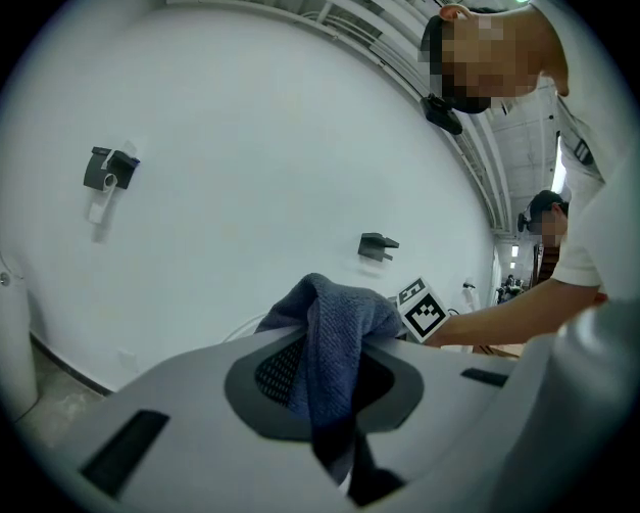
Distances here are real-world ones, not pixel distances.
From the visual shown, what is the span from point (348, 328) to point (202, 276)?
526 mm

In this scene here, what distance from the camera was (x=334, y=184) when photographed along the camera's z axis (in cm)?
61.2

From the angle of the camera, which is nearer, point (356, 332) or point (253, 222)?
point (356, 332)

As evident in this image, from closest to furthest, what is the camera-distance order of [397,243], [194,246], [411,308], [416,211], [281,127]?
1. [411,308]
2. [194,246]
3. [281,127]
4. [397,243]
5. [416,211]

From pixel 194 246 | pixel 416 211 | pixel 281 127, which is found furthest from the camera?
pixel 416 211

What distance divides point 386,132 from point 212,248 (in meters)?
1.10

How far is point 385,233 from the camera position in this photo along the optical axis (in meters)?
0.76

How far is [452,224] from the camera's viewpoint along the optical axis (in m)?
1.19

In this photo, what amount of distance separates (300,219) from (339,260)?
23.4 centimetres

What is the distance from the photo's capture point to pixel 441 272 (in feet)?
3.63

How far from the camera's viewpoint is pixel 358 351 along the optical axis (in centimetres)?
7.5

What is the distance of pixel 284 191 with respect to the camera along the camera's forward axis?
0.52 metres

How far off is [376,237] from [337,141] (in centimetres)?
47.4

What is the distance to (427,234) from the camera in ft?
3.15

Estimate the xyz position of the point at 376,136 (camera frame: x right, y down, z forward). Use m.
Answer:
(0.318, -0.677, 0.707)

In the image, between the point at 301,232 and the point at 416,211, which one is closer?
the point at 301,232

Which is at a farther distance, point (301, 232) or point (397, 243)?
point (397, 243)

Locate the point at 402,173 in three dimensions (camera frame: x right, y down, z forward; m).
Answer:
(0.510, -0.511, 0.812)

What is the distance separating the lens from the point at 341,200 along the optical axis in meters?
0.63

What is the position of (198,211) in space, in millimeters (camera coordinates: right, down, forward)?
(-388, -144, 405)

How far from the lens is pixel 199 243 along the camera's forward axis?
415mm

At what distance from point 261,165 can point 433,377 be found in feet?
2.06

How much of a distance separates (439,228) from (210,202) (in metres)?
1.46
